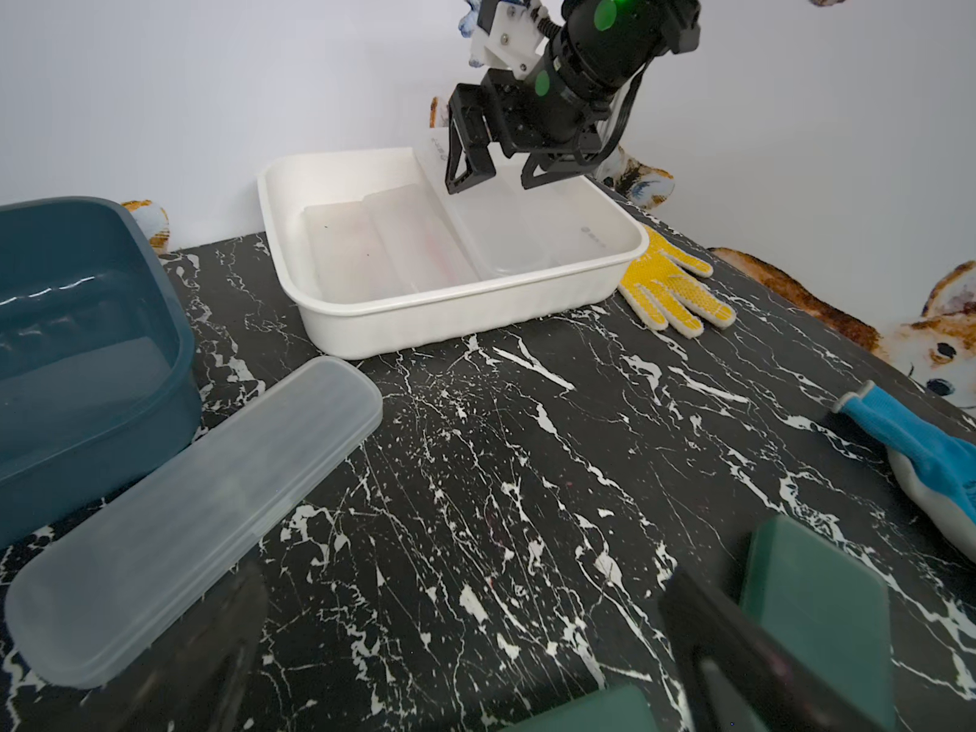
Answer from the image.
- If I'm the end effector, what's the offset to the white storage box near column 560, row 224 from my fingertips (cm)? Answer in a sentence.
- Move the gripper 9.9 cm right, 0.7 cm up and 39.3 cm forward.
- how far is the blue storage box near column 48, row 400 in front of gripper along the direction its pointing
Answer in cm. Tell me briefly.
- 18.3 cm along the approach axis.
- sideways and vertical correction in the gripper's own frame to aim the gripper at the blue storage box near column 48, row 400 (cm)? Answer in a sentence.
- To center the blue storage box near column 48, row 400 on the tool axis, the gripper moves 29.8 cm left and 6.9 cm down.
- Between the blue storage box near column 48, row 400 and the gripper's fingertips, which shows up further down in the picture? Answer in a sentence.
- The gripper's fingertips are further down in the picture.
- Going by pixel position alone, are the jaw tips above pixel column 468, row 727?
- Yes.
